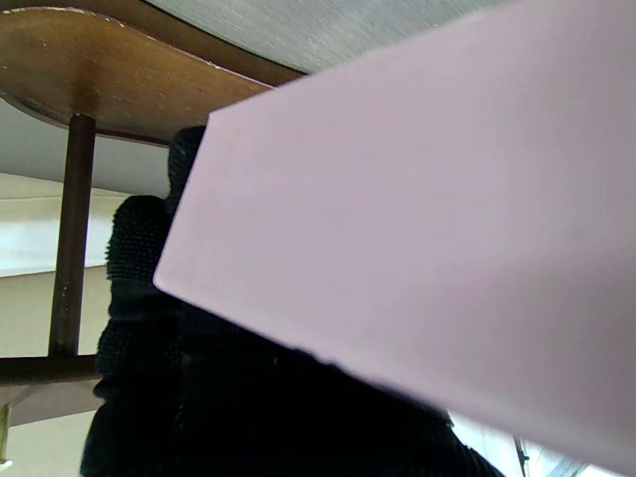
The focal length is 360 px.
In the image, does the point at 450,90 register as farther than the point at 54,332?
No

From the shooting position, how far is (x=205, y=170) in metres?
0.088

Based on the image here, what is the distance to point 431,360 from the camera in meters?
0.051

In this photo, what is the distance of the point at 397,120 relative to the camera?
0.065 meters

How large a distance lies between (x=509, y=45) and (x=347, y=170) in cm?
3.1

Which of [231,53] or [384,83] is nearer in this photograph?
[384,83]

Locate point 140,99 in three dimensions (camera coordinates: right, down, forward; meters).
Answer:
(-0.105, -0.082, 0.205)

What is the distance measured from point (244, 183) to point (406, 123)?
36 millimetres

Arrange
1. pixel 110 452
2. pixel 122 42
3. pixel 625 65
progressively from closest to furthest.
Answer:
pixel 625 65
pixel 110 452
pixel 122 42

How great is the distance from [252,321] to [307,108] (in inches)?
1.79

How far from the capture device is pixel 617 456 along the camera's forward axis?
40mm

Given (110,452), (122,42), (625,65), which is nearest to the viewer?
(625,65)

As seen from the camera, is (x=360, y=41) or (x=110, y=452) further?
(x=360, y=41)

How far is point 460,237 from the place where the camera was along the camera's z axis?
5.4 cm

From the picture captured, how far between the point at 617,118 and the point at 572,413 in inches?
1.43

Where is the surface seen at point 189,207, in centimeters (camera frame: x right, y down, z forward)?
(-3.2, -0.8, 8.7)

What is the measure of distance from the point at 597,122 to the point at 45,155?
364 millimetres

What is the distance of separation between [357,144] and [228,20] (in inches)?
5.43

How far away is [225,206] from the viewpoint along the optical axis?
0.081 meters

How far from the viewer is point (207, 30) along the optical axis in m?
0.169

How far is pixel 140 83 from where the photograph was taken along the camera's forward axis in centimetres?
18.9

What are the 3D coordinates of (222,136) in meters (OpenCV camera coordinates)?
(-0.024, -0.025, 0.088)

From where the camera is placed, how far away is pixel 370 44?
0.190 m
